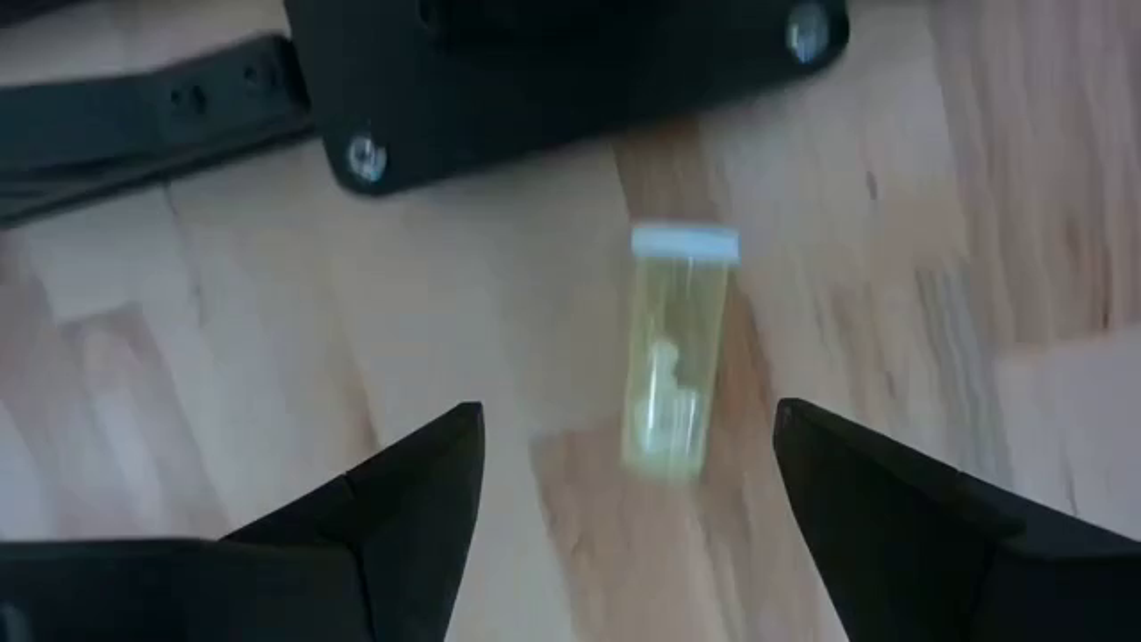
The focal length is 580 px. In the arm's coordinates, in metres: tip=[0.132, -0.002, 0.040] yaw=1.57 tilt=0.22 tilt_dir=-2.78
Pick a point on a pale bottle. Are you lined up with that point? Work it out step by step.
Pale bottle: at (678, 350)
Spot straight below the gripper: (628, 366)
Error right in the image ≈ 0.014 m
Error up in the image ≈ 0.005 m
Image right, in the arm's axes = (cos(yaw), sin(yaw)) = (cos(1.57), sin(1.57)) = (0.001, 1.000)
Image up, in the arm's axes = (-sin(yaw), cos(yaw)) = (-1.000, 0.001)
Move = error right * image right + error up * image up = 0.014 * (0.001, 1.000) + 0.005 * (-1.000, 0.001) = (-0.005, 0.014) m
Goal = tip + move = (0.132, -0.002) + (-0.005, 0.014) = (0.127, 0.012) m
Distance to move = sqrt((-0.005)^2 + 0.014^2) = 0.015 m
Lined up (within 0.02 m)? 0.015 < 0.02, so yes
